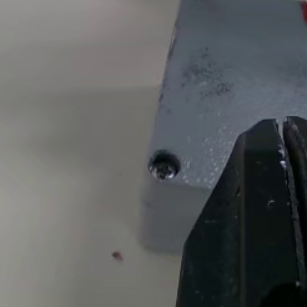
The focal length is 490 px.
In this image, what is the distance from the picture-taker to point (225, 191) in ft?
0.249

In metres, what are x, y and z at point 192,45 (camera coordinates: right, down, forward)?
(0.011, -0.030, 0.137)

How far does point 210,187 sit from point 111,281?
0.046m

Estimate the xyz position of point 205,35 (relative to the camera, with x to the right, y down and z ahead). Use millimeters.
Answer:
(15, -34, 139)

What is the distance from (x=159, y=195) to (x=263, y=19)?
62 mm

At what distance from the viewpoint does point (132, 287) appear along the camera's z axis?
0.142m

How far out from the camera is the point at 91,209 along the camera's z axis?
0.152 meters

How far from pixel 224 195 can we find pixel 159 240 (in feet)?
0.231

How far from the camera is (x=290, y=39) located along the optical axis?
5.54 inches

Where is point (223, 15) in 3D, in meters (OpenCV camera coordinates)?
(0.020, -0.041, 0.142)

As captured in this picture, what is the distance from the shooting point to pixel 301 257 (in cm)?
6.1

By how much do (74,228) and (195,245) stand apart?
0.286 ft

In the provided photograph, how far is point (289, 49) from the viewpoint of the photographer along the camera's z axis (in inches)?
5.48

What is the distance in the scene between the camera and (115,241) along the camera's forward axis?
0.486ft

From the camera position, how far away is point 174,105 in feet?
0.423

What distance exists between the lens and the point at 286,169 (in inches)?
2.95

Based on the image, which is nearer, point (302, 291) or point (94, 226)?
point (302, 291)

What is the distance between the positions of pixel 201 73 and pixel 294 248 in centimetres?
8.0
